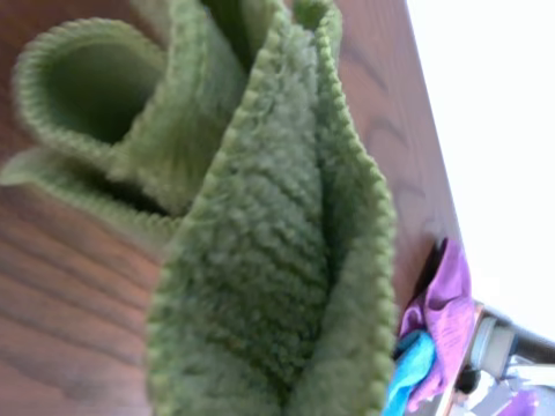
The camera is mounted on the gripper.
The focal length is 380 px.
distance from camera to the spot at pixel column 316, row 254?
A: 82 millimetres
B: 165 millimetres
Answer:
A
How far apart, point to point, are the spot at pixel column 382, row 207 and the spot at pixel column 316, row 254 (mm)? No need to be exact.
Answer:
18 millimetres
Along the viewing direction, how far away is the spot at pixel column 382, row 207?
A: 39 millimetres
B: 72 millimetres
Answer:
B
Are the camera and the spot at pixel column 141, row 340 separated by more than 100 millimetres?
A: Yes
B: No
Answer:
A
